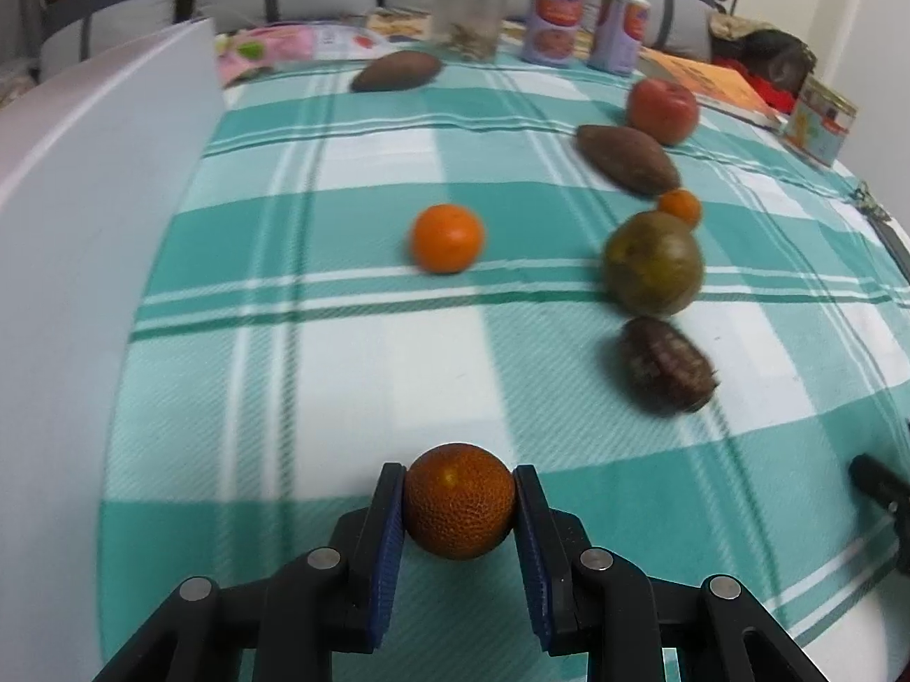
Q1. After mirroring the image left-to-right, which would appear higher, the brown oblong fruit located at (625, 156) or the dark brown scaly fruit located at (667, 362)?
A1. The brown oblong fruit.

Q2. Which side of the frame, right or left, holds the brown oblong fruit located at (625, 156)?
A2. Right.

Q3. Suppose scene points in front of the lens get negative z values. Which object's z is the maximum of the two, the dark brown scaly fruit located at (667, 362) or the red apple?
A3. The dark brown scaly fruit.

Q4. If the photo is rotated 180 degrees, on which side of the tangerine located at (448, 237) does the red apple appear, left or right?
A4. Left.

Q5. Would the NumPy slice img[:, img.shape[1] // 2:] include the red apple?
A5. Yes.

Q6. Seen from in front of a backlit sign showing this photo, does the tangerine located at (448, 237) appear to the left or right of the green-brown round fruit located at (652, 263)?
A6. Left.

